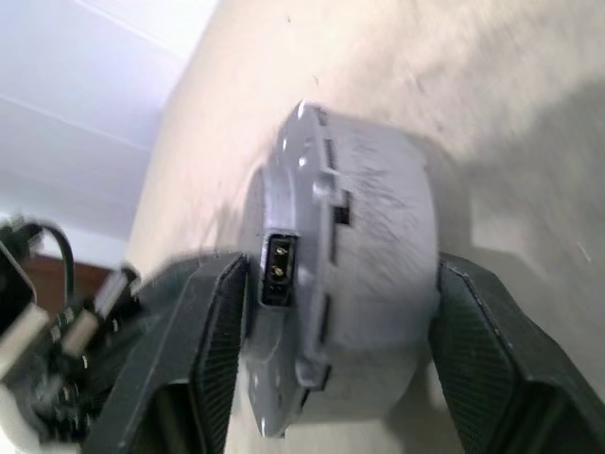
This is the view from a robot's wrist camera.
depth of the point at x=61, y=362
(A) 3.4 inches (B) 6.0 inches
=> (B)
In this picture, how far from the camera is the point at x=469, y=161?
(A) 4.1 inches (B) 2.5 inches (C) 6.6 inches
=> (A)
Could you check which is nearer to the camera, the point at x=319, y=340 or the point at x=267, y=414?
(A) the point at x=267, y=414 (B) the point at x=319, y=340
=> (B)
